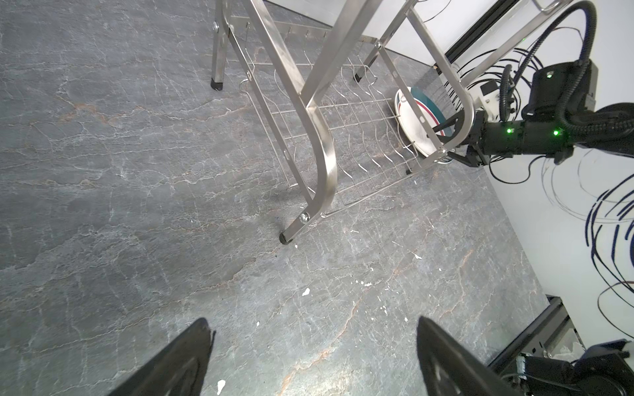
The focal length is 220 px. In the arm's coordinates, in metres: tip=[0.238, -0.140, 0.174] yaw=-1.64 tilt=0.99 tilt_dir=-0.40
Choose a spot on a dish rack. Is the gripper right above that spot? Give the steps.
Dish rack: pixel (298, 99)
Spot straight below the gripper: (239, 320)
Gap right in the picture ≈ -0.003 m
Gap up in the picture ≈ 0.145 m
Picture right, in the arm's axes = (cos(yaw), sin(yaw)) = (cos(-1.64), sin(-1.64)) = (-0.069, -0.998)
Picture up, in the arm's axes = (-sin(yaw), cos(yaw)) = (0.998, -0.069)
Move = gap right × picture right + gap up × picture up = -0.003 × (-0.069, -0.998) + 0.145 × (0.998, -0.069) = (0.145, -0.007) m
Target = tip + move = (0.238, -0.140) + (0.145, -0.007) = (0.383, -0.147) m
Length of the move = √(0.145² + (-0.007)²) = 0.145 m
Lined up (within 0.02 m)? 0.145 ≥ 0.02, so no
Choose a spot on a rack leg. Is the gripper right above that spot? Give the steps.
Rack leg: pixel (216, 62)
Spot straight below the gripper: (239, 320)
Gap right in the picture ≈ -0.075 m
Gap up in the picture ≈ 0.282 m
Picture right, in the arm's axes = (cos(yaw), sin(yaw)) = (cos(-1.64), sin(-1.64)) = (-0.069, -0.998)
Picture up, in the arm's axes = (-sin(yaw), cos(yaw)) = (0.998, -0.069)
Move = gap right × picture right + gap up × picture up = -0.075 × (-0.069, -0.998) + 0.282 × (0.998, -0.069) = (0.287, 0.055) m
Target = tip + move = (0.238, -0.140) + (0.287, 0.055) = (0.525, -0.085) m
Length of the move = √(0.287² + 0.055²) = 0.292 m
Lined up (within 0.02 m)? 0.292 ≥ 0.02, so no
